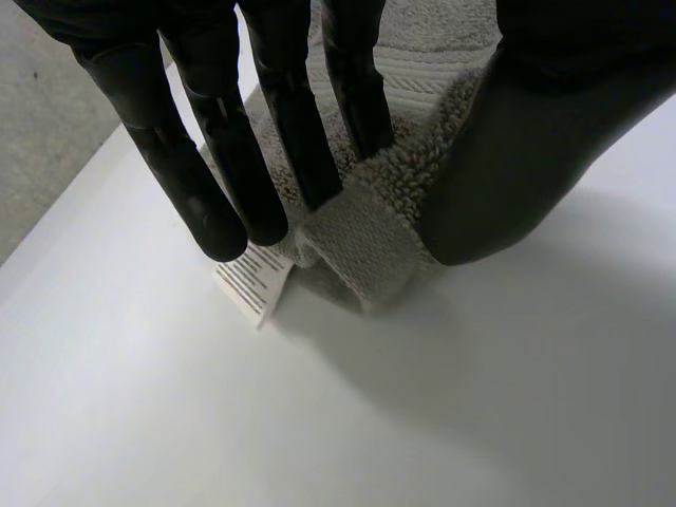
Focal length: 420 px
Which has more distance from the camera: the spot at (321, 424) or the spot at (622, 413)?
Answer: the spot at (321, 424)
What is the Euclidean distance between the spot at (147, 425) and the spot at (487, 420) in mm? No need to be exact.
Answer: 155 millimetres
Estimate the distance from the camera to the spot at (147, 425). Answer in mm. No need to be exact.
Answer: 197 millimetres
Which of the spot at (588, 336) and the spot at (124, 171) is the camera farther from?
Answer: the spot at (124, 171)
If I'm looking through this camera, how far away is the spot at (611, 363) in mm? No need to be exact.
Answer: 129 millimetres
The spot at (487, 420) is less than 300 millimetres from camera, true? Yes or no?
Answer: yes
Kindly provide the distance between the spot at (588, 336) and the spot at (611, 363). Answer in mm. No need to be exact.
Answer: 10 millimetres
